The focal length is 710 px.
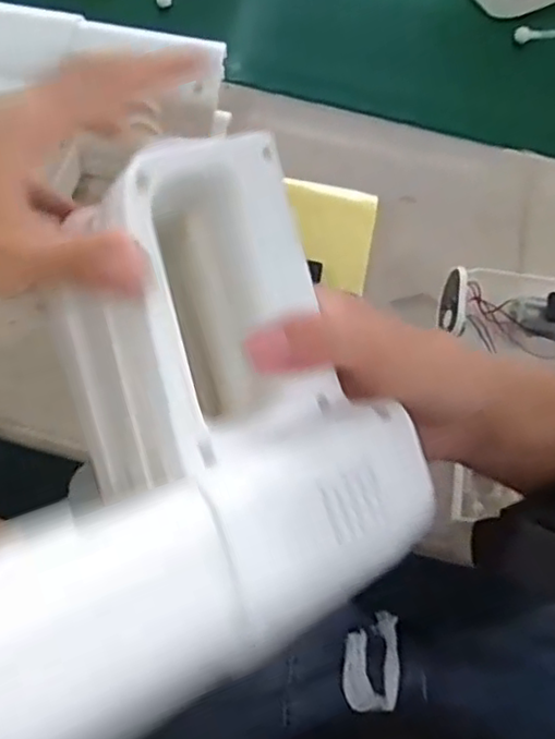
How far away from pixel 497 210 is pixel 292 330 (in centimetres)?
37.8

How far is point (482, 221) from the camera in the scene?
1.925 ft

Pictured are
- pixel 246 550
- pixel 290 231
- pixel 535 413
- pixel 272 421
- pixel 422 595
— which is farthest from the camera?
pixel 422 595

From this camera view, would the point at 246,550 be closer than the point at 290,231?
Yes

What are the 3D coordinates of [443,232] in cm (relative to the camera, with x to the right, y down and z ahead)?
(13.3, -11.2, 57.7)

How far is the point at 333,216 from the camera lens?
547 mm

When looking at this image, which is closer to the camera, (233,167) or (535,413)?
(233,167)

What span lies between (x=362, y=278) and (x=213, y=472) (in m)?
0.331

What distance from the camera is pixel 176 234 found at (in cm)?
30.1

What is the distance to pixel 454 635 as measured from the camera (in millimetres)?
635

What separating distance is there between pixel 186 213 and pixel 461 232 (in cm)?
34.3

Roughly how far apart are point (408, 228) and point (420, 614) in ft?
1.124

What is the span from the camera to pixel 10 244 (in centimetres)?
23.4

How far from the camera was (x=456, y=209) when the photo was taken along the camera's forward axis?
582mm

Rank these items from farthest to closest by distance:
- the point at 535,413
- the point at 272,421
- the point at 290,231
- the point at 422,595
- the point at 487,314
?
the point at 422,595, the point at 487,314, the point at 535,413, the point at 290,231, the point at 272,421

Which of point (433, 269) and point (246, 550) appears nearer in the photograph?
point (246, 550)

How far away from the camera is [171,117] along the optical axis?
1.539 feet

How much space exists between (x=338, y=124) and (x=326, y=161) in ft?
0.114

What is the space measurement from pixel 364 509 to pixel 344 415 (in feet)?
0.122

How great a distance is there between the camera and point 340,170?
57.1cm

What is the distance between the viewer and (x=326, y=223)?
0.547 meters

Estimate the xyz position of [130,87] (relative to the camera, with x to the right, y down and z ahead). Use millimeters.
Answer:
(-61, -117, 281)

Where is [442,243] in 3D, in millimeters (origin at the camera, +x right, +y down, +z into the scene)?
(132, -102, 576)
